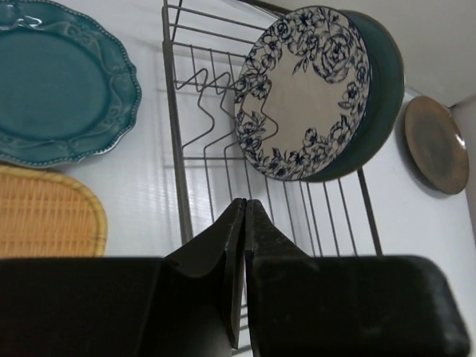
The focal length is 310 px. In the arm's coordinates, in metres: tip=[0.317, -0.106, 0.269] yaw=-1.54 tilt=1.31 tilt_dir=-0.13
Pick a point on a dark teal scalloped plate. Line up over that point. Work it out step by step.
Dark teal scalloped plate: pixel (56, 78)
Where the gripper would land: (141, 255)
Gap right in the image: about -0.121 m
Gap up in the image: about 0.191 m
Image right, in the arm's axes = (cos(yaw), sin(yaw)) = (cos(-1.54), sin(-1.54)) = (0.031, -1.000)
Image up, in the arm's axes = (-sin(yaw), cos(yaw)) = (1.000, 0.031)
Move = gap right * image right + gap up * image up = -0.121 * (0.031, -1.000) + 0.191 * (1.000, 0.031) = (0.187, 0.127) m
Target = tip + move = (0.317, -0.106) + (0.187, 0.127) = (0.504, 0.021) m
Length of the move = sqrt(0.187^2 + 0.127^2) = 0.226 m
Lined up before the move (within 0.02 m)? 0.226 >= 0.02, so no
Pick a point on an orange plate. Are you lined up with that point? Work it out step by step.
Orange plate: pixel (44, 214)
Where the gripper would land: (141, 255)
Gap right in the image: about -0.101 m
Gap up in the image: about 0.033 m
Image right, in the arm's axes = (cos(yaw), sin(yaw)) = (cos(-1.54), sin(-1.54)) = (0.031, -1.000)
Image up, in the arm's axes = (-sin(yaw), cos(yaw)) = (1.000, 0.031)
Move = gap right * image right + gap up * image up = -0.101 * (0.031, -1.000) + 0.033 * (1.000, 0.031) = (0.030, 0.102) m
Target = tip + move = (0.317, -0.106) + (0.030, 0.102) = (0.347, -0.004) m
Length of the move = sqrt(0.030^2 + 0.102^2) = 0.106 m
Lined up (within 0.02 m)? 0.106 >= 0.02, so no
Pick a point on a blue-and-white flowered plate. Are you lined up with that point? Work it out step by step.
Blue-and-white flowered plate: pixel (303, 93)
Where the gripper would land: (141, 255)
Gap right in the image: about 0.147 m
Gap up in the image: about 0.191 m
Image right, in the arm's axes = (cos(yaw), sin(yaw)) = (cos(-1.54), sin(-1.54)) = (0.031, -1.000)
Image up, in the arm's axes = (-sin(yaw), cos(yaw)) = (1.000, 0.031)
Move = gap right * image right + gap up * image up = 0.147 * (0.031, -1.000) + 0.191 * (1.000, 0.031) = (0.196, -0.141) m
Target = tip + move = (0.317, -0.106) + (0.196, -0.141) = (0.513, -0.247) m
Length of the move = sqrt(0.196^2 + (-0.141)^2) = 0.241 m
Lined up (within 0.02 m)? 0.241 >= 0.02, so no
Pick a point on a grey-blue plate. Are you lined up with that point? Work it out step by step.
Grey-blue plate: pixel (385, 93)
Where the gripper would land: (141, 255)
Gap right in the image: about 0.197 m
Gap up in the image: about 0.161 m
Image right, in the arm's axes = (cos(yaw), sin(yaw)) = (cos(-1.54), sin(-1.54)) = (0.031, -1.000)
Image up, in the arm's axes = (-sin(yaw), cos(yaw)) = (1.000, 0.031)
Move = gap right * image right + gap up * image up = 0.197 * (0.031, -1.000) + 0.161 * (1.000, 0.031) = (0.167, -0.192) m
Target = tip + move = (0.317, -0.106) + (0.167, -0.192) = (0.484, -0.298) m
Length of the move = sqrt(0.167^2 + (-0.192)^2) = 0.254 m
Lined up (within 0.02 m)? 0.254 >= 0.02, so no
